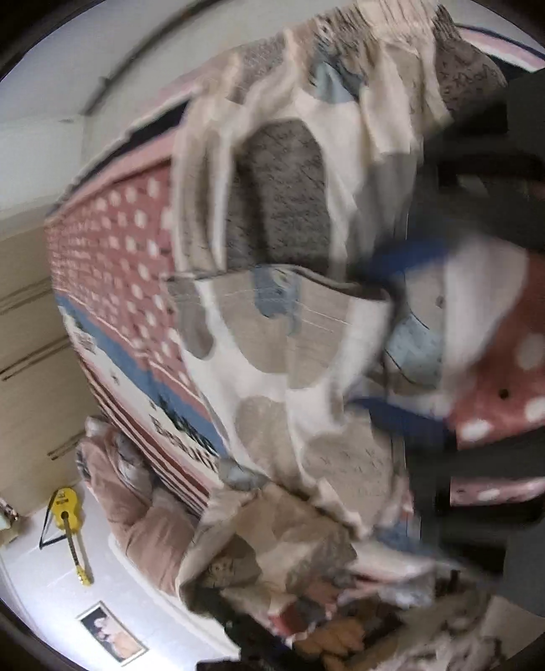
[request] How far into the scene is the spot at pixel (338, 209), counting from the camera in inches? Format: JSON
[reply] {"value_in": 4.0}
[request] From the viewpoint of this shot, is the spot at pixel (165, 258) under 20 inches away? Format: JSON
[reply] {"value": true}
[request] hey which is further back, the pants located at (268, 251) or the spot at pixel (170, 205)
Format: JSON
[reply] {"value": "spot at pixel (170, 205)"}
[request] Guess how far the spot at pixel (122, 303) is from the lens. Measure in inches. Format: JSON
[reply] {"value_in": 12.8}
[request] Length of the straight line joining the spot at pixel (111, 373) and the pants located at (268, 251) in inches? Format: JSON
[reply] {"value_in": 24.7}
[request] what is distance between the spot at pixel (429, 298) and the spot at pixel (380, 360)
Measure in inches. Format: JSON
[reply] {"value_in": 1.5}
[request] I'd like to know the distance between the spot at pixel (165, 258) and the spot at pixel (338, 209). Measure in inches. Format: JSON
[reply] {"value_in": 6.6}
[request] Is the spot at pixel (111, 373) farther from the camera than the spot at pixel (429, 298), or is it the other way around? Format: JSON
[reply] {"value": "spot at pixel (111, 373)"}
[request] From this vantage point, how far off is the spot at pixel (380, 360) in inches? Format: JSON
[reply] {"value_in": 4.6}
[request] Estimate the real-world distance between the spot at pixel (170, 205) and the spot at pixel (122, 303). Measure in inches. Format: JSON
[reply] {"value_in": 8.5}
